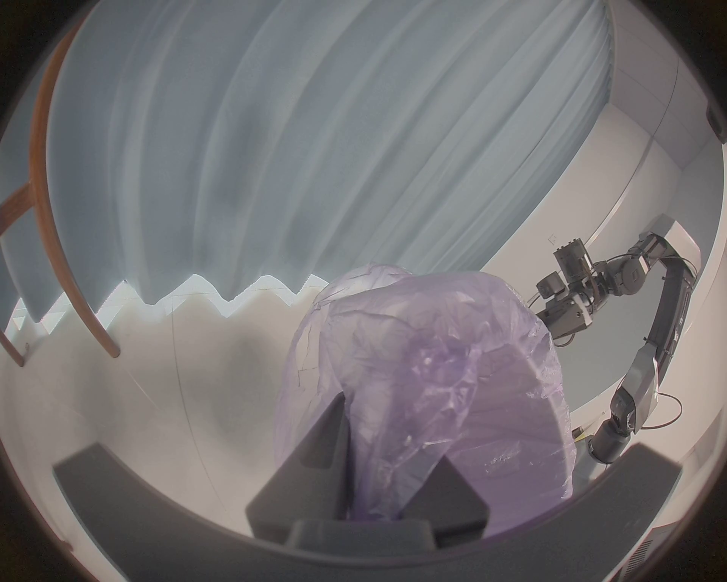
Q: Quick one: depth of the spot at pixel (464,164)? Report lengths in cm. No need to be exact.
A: 55 cm
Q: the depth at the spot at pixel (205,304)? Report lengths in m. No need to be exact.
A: 0.46 m
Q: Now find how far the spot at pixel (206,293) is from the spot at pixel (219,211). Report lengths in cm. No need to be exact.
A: 29 cm
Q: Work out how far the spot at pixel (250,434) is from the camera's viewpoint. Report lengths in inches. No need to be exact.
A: 13 in
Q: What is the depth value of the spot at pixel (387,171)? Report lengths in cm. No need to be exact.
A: 47 cm
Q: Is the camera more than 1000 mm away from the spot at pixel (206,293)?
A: no
